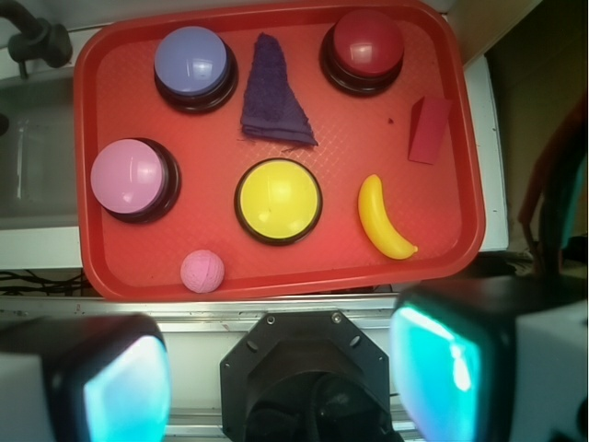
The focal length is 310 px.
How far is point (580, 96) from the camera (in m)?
0.23
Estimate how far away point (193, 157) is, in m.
0.31
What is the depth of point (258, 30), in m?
0.32
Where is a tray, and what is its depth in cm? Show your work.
Position in the image: (434, 202)
Endpoints: (77, 168), (472, 131)
Span in the image = √((472 - 77)² + (168 - 131)²) = 397 px
True span ≈ 40.5 cm
Depth = focal length × true span / span in the image = 310 × 40.5 / 397 = 31.6 cm
